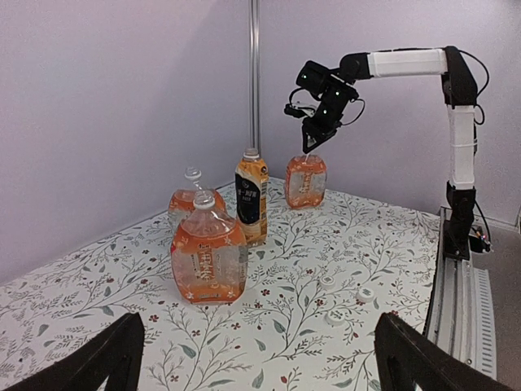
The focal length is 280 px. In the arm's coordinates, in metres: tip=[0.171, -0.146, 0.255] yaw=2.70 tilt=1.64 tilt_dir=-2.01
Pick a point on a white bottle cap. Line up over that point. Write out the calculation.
White bottle cap: at (335, 317)
Where the gripper would land: below the picture
Error right in the picture ≈ 0.122 m
Error up in the picture ≈ 0.224 m
Picture right, in the arm's axes = (cos(yaw), sin(yaw)) = (cos(2.70), sin(2.70)) = (-0.904, 0.427)
Picture up, in the arm's axes = (-sin(yaw), cos(yaw)) = (-0.427, -0.904)
Move = error right × picture right + error up × picture up = 0.122 × (-0.904, 0.427) + 0.224 × (-0.427, -0.904) = (-0.206, -0.150) m
Target = tip + move = (0.171, -0.146) + (-0.206, -0.150) = (-0.035, -0.296) m
Distance to move = √((-0.206)² + (-0.150)²) = 0.255 m
Lined up to begin with (within 0.02 m)? 0.255 ≥ 0.02, so no
